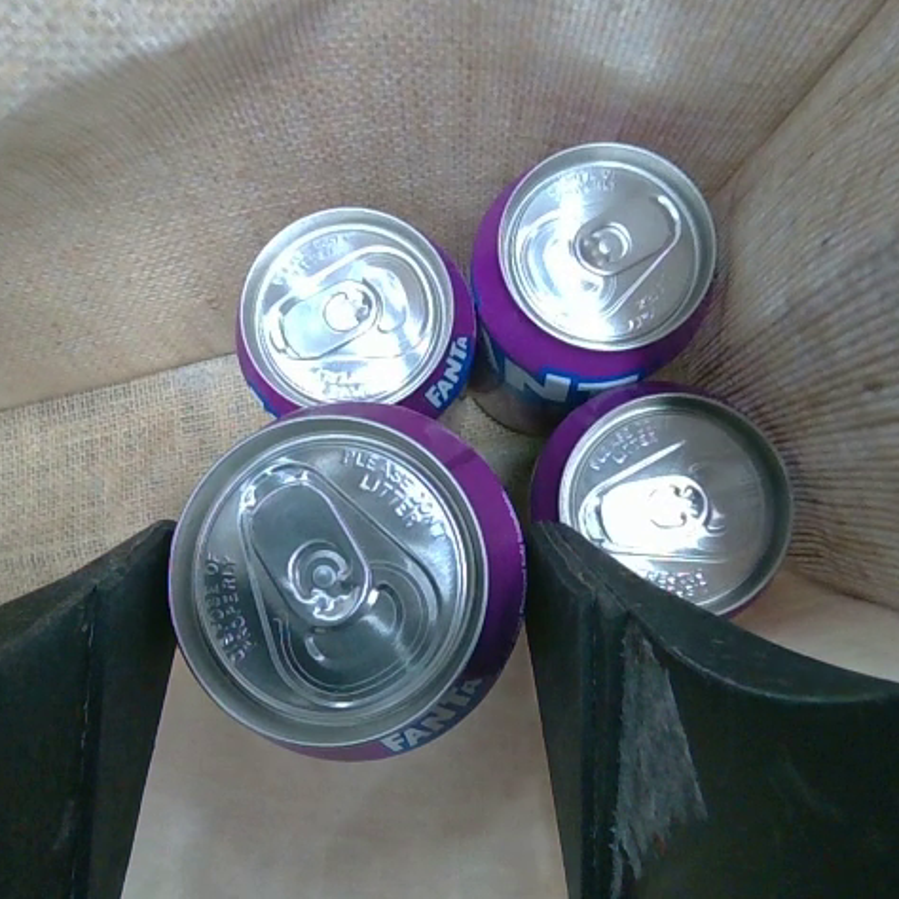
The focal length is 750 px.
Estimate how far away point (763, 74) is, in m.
0.162
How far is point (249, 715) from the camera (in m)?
0.121
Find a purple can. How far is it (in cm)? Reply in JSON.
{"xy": [349, 547], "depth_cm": 12.3}
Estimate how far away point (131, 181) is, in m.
0.184
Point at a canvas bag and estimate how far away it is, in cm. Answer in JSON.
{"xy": [21, 391], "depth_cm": 28.3}
